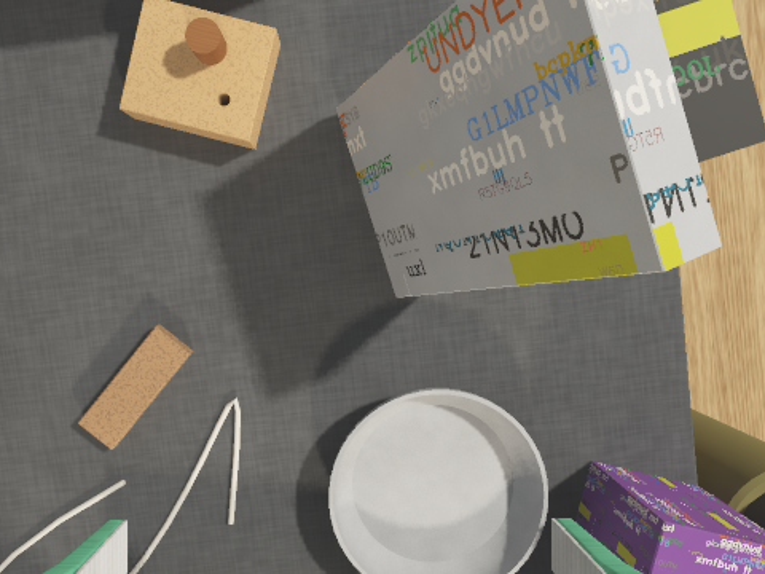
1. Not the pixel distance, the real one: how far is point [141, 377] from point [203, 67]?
Roughly 7 in
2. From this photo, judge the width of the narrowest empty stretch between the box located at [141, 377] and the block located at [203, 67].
Roughly 4 in
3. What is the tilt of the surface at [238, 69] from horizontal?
Roughly 0 degrees
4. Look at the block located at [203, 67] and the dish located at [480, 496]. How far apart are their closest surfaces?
Roughly 6 in
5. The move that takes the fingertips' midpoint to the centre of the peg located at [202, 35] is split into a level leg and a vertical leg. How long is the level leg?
Roughly 8 in
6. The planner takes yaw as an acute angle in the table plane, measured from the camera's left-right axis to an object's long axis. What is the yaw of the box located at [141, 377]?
Roughly 50 degrees
